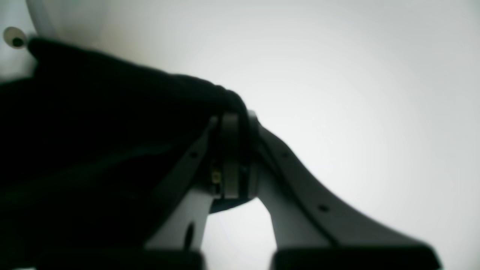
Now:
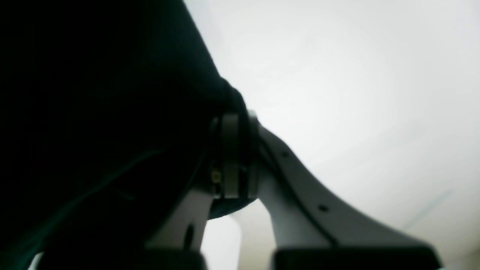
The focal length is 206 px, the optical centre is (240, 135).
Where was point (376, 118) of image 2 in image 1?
hidden
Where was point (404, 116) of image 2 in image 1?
hidden
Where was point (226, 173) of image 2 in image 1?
on the gripper
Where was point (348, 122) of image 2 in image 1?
hidden
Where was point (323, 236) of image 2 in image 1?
on the gripper
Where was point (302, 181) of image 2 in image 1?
on the gripper
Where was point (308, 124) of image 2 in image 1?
hidden
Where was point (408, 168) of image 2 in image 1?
out of view
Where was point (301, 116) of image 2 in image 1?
hidden
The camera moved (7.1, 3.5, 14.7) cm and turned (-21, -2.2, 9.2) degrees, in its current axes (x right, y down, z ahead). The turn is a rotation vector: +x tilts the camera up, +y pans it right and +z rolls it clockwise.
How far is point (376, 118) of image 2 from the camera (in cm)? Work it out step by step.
In image 1: hidden, so can't triangulate
Depth by eye ~ 61.5 cm
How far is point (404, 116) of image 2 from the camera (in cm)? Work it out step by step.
In image 1: hidden, so can't triangulate
Depth by eye ~ 61.2 cm
